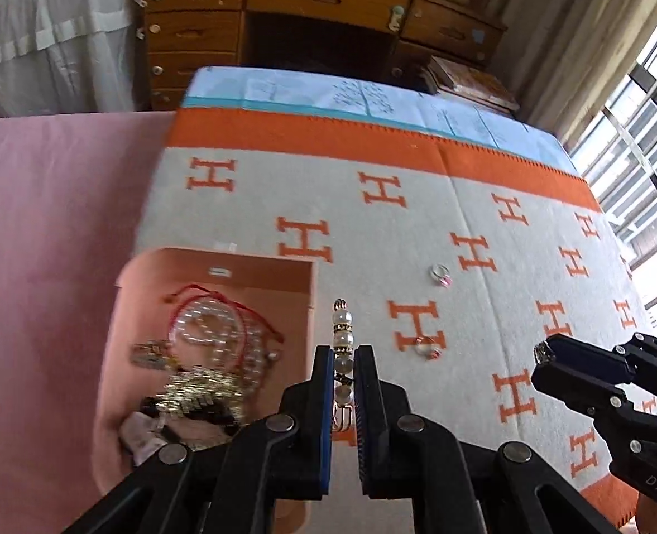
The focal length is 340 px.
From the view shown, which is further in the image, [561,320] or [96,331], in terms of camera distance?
[96,331]

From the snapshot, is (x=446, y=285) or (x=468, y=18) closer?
(x=446, y=285)

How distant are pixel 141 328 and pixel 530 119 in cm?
100.9

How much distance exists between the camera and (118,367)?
188 millimetres

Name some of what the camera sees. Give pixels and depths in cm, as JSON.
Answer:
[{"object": "pink box", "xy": [204, 339], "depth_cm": 23.0}, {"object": "blanket", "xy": [450, 237], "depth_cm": 33.5}, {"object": "pearl pin", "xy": [343, 339], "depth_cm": 13.1}]

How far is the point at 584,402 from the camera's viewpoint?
0.411 ft

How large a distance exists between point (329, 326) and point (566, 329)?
0.265 meters

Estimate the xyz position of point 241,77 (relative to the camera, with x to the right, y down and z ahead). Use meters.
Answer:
(-0.123, -0.265, 0.417)

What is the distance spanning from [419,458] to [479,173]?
1.355 ft

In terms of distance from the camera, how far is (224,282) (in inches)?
9.82

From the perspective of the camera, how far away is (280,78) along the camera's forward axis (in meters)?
0.431

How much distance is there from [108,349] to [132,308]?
4.4 centimetres

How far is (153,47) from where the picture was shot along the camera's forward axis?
2.862ft

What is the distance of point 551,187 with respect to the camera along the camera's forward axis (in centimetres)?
43.8

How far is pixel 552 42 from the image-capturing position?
2.235 ft

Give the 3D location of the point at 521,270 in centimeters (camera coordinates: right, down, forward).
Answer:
(21.0, 0.3, 33.4)

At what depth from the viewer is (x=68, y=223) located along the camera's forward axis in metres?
0.390

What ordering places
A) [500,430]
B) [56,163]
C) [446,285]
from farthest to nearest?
1. [56,163]
2. [446,285]
3. [500,430]
